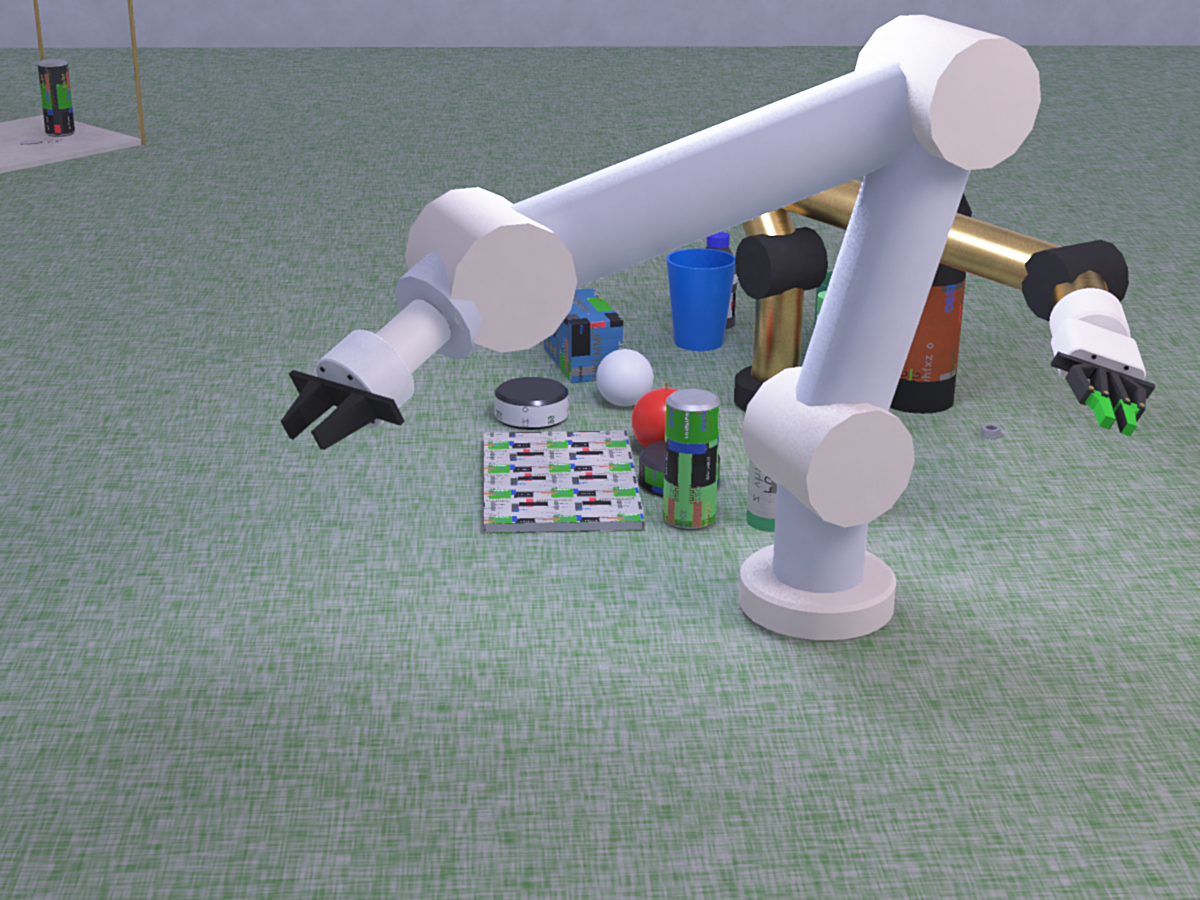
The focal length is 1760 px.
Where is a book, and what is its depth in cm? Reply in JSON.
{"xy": [560, 483], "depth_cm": 183.2}
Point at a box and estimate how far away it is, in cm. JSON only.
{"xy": [585, 336], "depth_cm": 211.2}
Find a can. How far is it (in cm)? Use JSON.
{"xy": [691, 459], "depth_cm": 172.4}
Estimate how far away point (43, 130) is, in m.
3.285
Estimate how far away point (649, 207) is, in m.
1.416
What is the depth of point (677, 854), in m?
1.267
